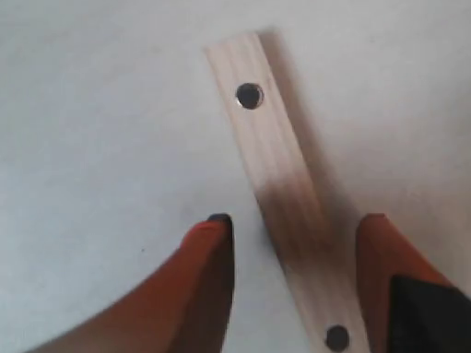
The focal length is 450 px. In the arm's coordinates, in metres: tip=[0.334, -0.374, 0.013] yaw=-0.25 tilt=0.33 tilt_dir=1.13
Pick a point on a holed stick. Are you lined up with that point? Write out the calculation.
Holed stick: pixel (277, 193)
Spot straight below the gripper: (297, 237)
Gap right in the image ~ -0.006 m
Gap up in the image ~ 0.012 m
Image right, in the arm's axes = (cos(yaw), sin(yaw)) = (cos(-0.25), sin(-0.25)) = (0.969, -0.247)
Image up, in the arm's axes = (-sin(yaw), cos(yaw)) = (0.247, 0.969)
Move = gap right * image right + gap up * image up = -0.006 * (0.969, -0.247) + 0.012 * (0.247, 0.969) = (-0.003, 0.013) m
New position = tip + move = (0.334, -0.374) + (-0.003, 0.013) = (0.331, -0.361) m
Distance to move = sqrt((-0.003)**2 + 0.013**2) = 0.013 m
Lined up (within 0.02 m)? 0.013 < 0.02, so yes
